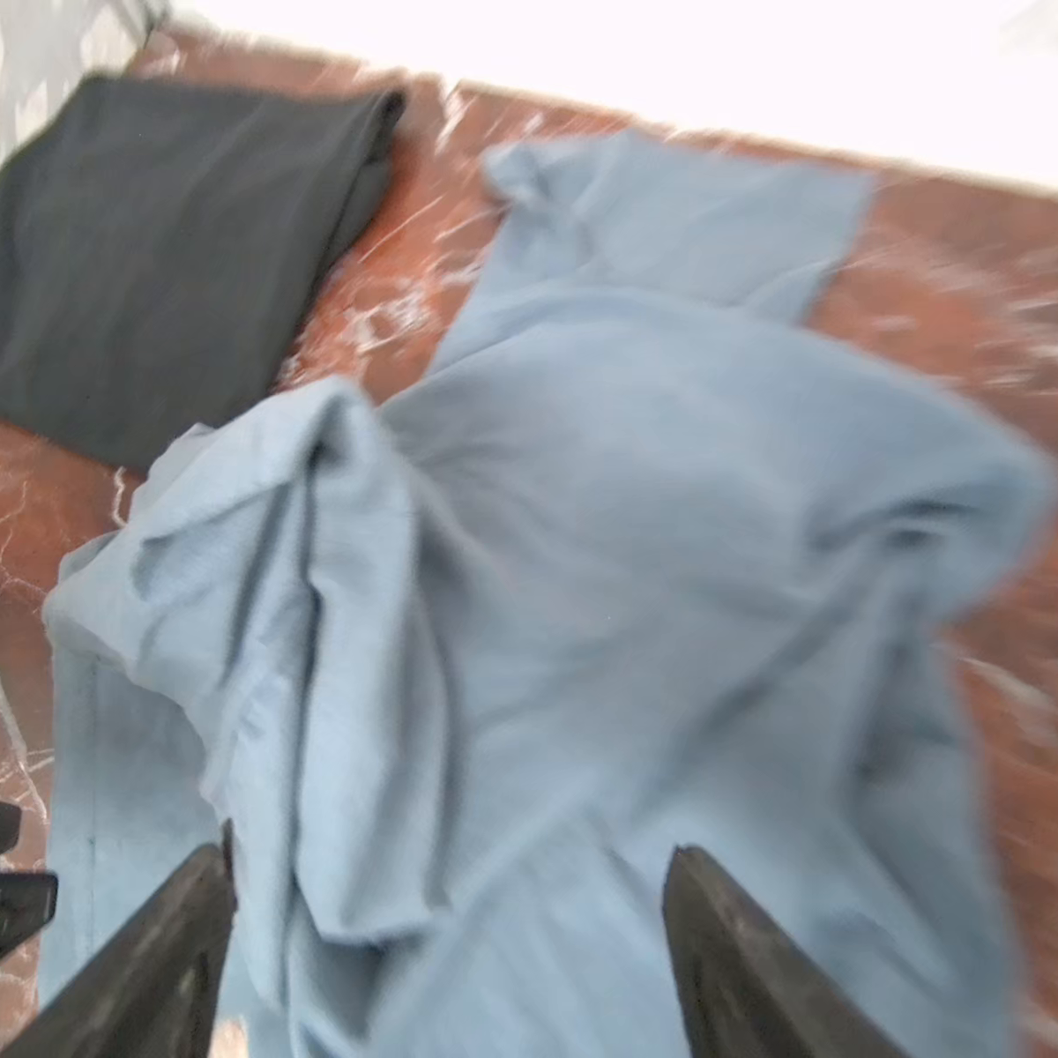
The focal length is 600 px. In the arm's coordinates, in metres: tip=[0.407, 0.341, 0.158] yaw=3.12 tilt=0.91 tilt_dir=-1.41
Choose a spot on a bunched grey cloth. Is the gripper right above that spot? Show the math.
Bunched grey cloth: pixel (624, 549)
Going straight down, the gripper lands at: (523, 843)
Offset right in the picture ≈ 0.049 m
Offset up in the picture ≈ 0.105 m
Picture right, in the arm's axes = (cos(yaw), sin(yaw)) = (cos(3.12), sin(3.12)) = (-1.000, 0.022)
Picture up, in the arm's axes = (-sin(yaw), cos(yaw)) = (-0.022, -1.000)
Move = offset right × picture right + offset up × picture up = 0.049 × (-1.000, 0.022) + 0.105 × (-0.022, -1.000) = (-0.051, -0.104) m
New position = tip + move = (0.407, 0.341) + (-0.051, -0.104) = (0.356, 0.237) m
Length of the move = √((-0.051)² + (-0.104)²) = 0.116 m
Lined up (within 0.02 m)? 0.116 ≥ 0.02, so no
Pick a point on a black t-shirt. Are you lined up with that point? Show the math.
Black t-shirt: pixel (148, 257)
Going straight down, the gripper lands at: (523, 843)
Offset right in the picture ≈ -0.193 m
Offset up in the picture ≈ 0.284 m
Picture right, in the arm's axes = (cos(yaw), sin(yaw)) = (cos(3.12), sin(3.12)) = (-1.000, 0.022)
Picture up, in the arm's axes = (-sin(yaw), cos(yaw)) = (-0.022, -1.000)
Move = offset right × picture right + offset up × picture up = -0.193 × (-1.000, 0.022) + 0.284 × (-0.022, -1.000) = (0.187, -0.288) m
New position = tip + move = (0.407, 0.341) + (0.187, -0.288) = (0.594, 0.053) m
Length of the move = √(0.187² + (-0.288)²) = 0.343 m
Lined up (within 0.02 m)? 0.343 ≥ 0.02, so no
